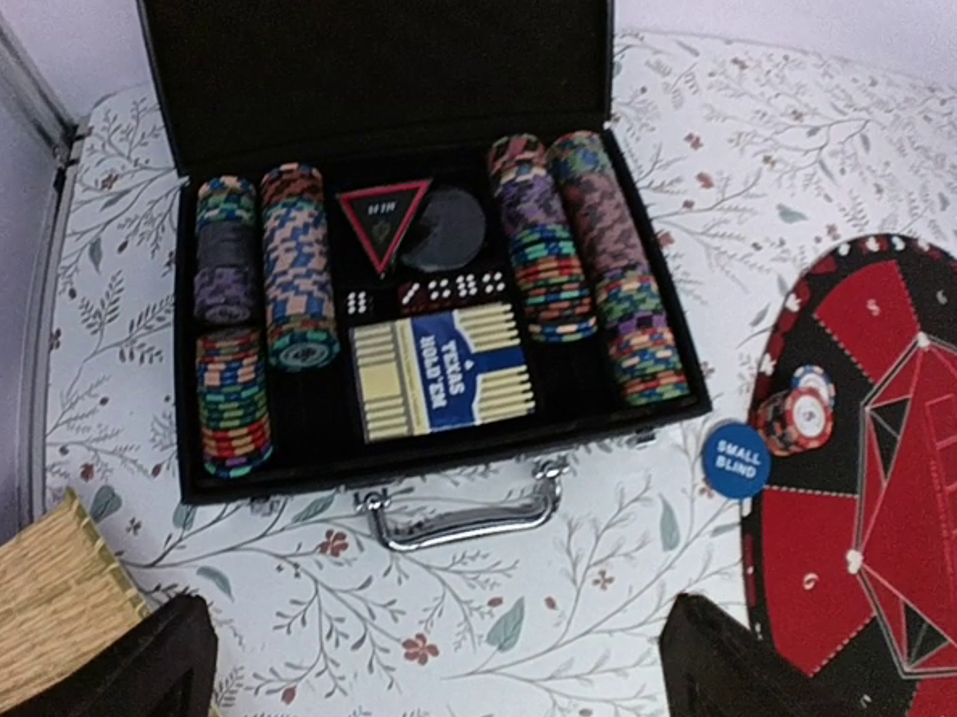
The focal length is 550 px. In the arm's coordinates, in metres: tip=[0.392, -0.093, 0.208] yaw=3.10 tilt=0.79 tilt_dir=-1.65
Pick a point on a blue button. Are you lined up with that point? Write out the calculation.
Blue button: pixel (737, 458)
Spot straight below the gripper: (427, 572)
Offset right in the picture ≈ 0.192 m
Offset up in the picture ≈ 0.057 m
Picture right, in the arm's axes = (cos(yaw), sin(yaw)) = (cos(3.10), sin(3.10)) = (-0.999, 0.042)
Picture up, in the arm's axes = (-sin(yaw), cos(yaw)) = (-0.042, -0.999)
Move = offset right * picture right + offset up * picture up = 0.192 * (-0.999, 0.042) + 0.057 * (-0.042, -0.999) = (-0.194, -0.049) m
Goal = tip + move = (0.392, -0.093) + (-0.194, -0.049) = (0.198, -0.142) m
Length of the move = sqrt((-0.194)^2 + (-0.049)^2) = 0.200 m
Lined up (within 0.02 m)? 0.200 >= 0.02, so no
